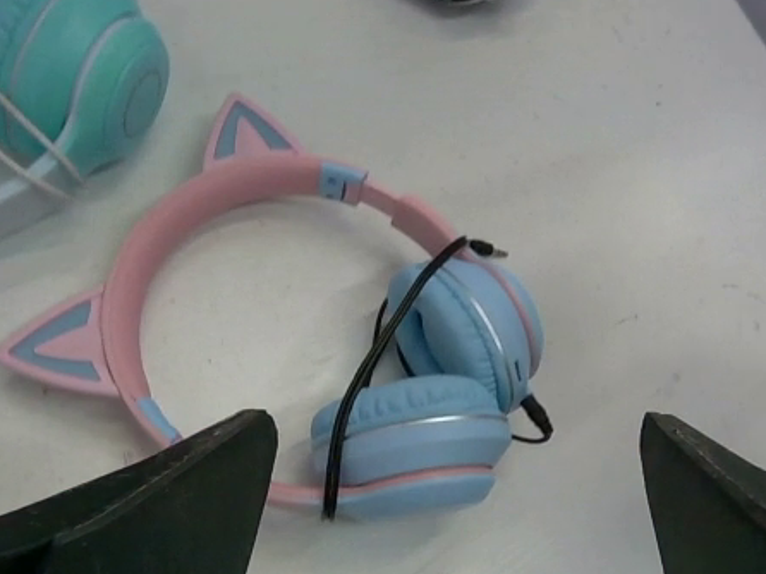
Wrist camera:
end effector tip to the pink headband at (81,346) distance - 0.216 meters
